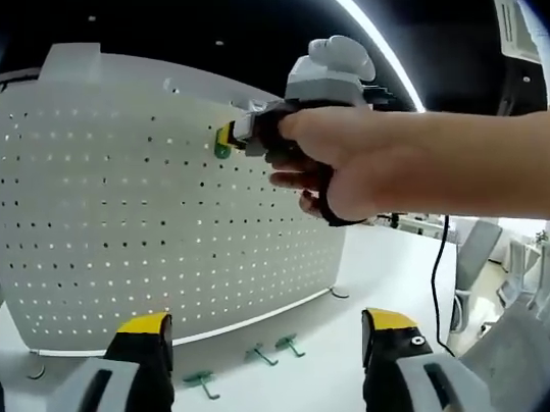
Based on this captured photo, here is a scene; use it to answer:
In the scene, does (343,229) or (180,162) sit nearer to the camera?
(180,162)

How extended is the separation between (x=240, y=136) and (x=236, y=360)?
31.4 cm

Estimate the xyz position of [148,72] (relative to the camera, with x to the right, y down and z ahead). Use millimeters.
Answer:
(-1563, -1710, 1993)

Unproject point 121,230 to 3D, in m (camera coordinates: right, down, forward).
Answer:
(-0.183, 0.028, 0.210)

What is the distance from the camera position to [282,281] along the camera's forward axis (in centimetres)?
41.6

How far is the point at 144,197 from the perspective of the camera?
22.5cm

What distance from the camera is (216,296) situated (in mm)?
315

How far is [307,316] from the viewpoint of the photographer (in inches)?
16.40

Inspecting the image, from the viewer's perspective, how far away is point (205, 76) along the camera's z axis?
2506 millimetres

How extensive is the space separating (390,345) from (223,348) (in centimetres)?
31.1

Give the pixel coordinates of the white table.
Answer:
(344, 394)

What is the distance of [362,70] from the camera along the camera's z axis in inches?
5.64

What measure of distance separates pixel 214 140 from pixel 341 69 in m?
0.189

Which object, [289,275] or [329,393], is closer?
[329,393]

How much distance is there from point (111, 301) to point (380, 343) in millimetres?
299

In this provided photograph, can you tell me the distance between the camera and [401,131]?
10.4cm

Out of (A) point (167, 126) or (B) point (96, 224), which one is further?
(A) point (167, 126)

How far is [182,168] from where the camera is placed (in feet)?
0.828
